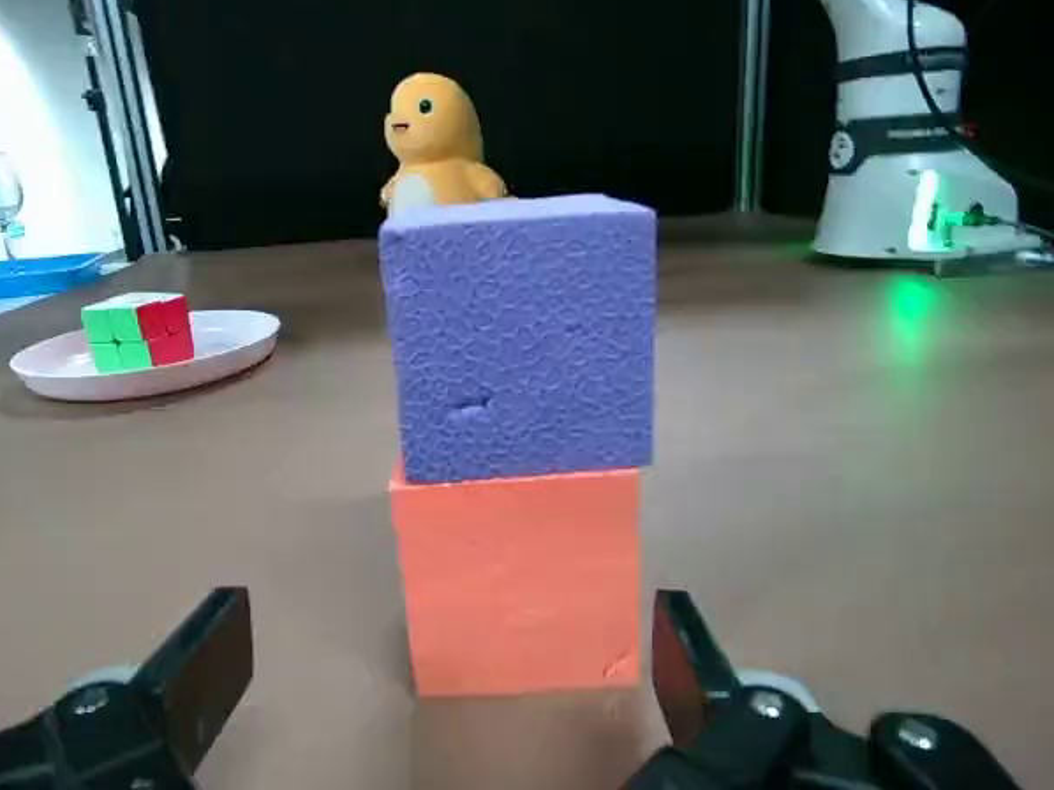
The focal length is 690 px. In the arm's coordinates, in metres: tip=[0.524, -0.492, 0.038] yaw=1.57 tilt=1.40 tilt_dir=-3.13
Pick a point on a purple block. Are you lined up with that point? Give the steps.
Purple block: pixel (519, 335)
Spot straight below the gripper: (472, 739)
Error right in the picture ≈ 0.019 m
Error up in the picture ≈ 0.014 m
Picture right, in the arm's axes = (cos(yaw), sin(yaw)) = (cos(1.57), sin(1.57)) = (0.001, 1.000)
Picture up, in the arm's axes = (-sin(yaw), cos(yaw)) = (-1.000, 0.001)
Move = error right × picture right + error up × picture up = 0.019 × (0.001, 1.000) + 0.014 × (-1.000, 0.001) = (-0.014, 0.019) m
Target = tip + move = (0.524, -0.492) + (-0.014, 0.019) = (0.510, -0.473) m
Distance to move = √((-0.014)² + 0.019²) = 0.024 m
Lined up (within 0.02 m)? 0.024 ≥ 0.02, so no
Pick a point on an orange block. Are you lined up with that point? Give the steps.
Orange block: pixel (517, 579)
Spot straight below the gripper: (472, 739)
Error right in the picture ≈ 0.014 m
Error up in the picture ≈ 0.015 m
Picture right, in the arm's axes = (cos(yaw), sin(yaw)) = (cos(1.57), sin(1.57)) = (0.001, 1.000)
Picture up, in the arm's axes = (-sin(yaw), cos(yaw)) = (-1.000, 0.001)
Move = error right × picture right + error up × picture up = 0.014 × (0.001, 1.000) + 0.015 × (-1.000, 0.001) = (-0.015, 0.014) m
Target = tip + move = (0.524, -0.492) + (-0.015, 0.014) = (0.509, -0.478) m
Distance to move = √((-0.015)² + 0.014²) = 0.021 m
Lined up (within 0.02 m)? 0.021 ≥ 0.02, so no
